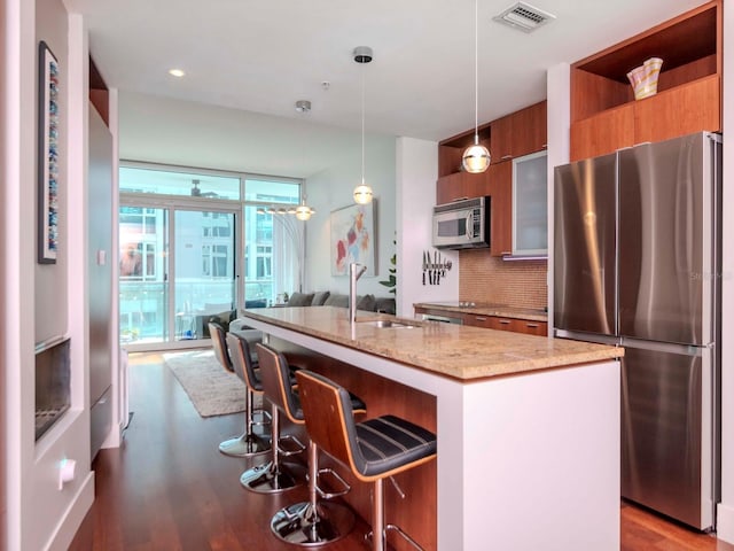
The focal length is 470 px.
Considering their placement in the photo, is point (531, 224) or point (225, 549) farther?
point (531, 224)

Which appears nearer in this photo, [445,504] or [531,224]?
[445,504]

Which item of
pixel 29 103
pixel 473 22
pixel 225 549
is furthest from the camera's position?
pixel 473 22

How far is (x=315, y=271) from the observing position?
8250mm

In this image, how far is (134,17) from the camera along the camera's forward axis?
2.61m

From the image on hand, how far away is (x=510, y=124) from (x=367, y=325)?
2.48 meters

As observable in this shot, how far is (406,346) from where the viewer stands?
1.87 meters

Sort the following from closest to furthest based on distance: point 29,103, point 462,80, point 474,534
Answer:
point 474,534
point 29,103
point 462,80

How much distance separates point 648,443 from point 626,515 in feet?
1.32

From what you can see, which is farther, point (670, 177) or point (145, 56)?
point (145, 56)

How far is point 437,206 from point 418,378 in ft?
11.4

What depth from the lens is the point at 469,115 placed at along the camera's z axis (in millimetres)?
4184

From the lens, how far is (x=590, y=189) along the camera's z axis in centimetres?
285

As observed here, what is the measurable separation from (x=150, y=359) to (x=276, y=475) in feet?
15.3

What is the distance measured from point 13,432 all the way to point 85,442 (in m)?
1.00

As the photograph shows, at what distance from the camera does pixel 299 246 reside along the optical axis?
28.2 ft

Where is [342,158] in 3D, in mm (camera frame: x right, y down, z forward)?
(-368, -1738, 7027)

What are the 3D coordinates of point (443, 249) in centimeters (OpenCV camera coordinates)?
(81, -27, 500)

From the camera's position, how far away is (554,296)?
311cm

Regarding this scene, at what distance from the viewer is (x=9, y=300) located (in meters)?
1.67

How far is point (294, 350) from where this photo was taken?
3266 mm

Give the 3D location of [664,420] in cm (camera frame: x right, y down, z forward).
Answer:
(156, 76, 247)

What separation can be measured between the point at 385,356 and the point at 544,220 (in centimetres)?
248
